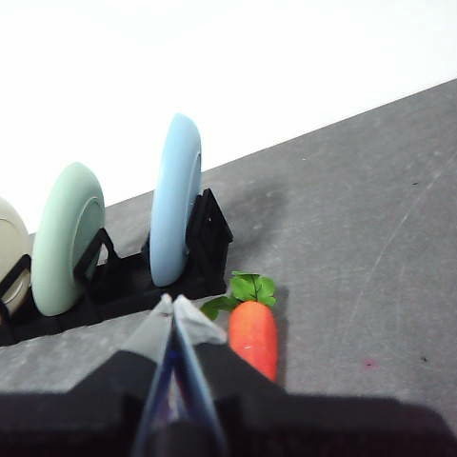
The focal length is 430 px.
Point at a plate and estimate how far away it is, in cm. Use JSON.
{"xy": [74, 209], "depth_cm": 47.3}
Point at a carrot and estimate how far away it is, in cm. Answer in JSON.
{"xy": [252, 327], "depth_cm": 36.0}
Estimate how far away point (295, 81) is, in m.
0.727
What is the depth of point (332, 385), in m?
0.322
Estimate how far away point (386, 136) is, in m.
0.618
